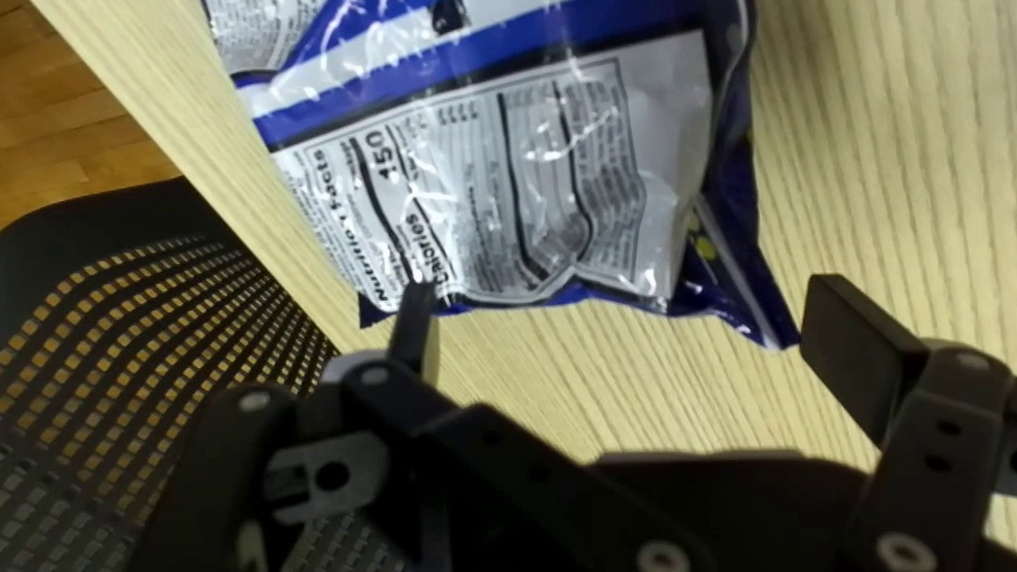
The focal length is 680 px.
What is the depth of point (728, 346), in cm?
23.8
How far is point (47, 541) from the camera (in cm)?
45.1
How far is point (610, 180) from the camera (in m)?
0.13
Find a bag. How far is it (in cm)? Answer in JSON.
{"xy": [501, 112], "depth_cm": 13.9}
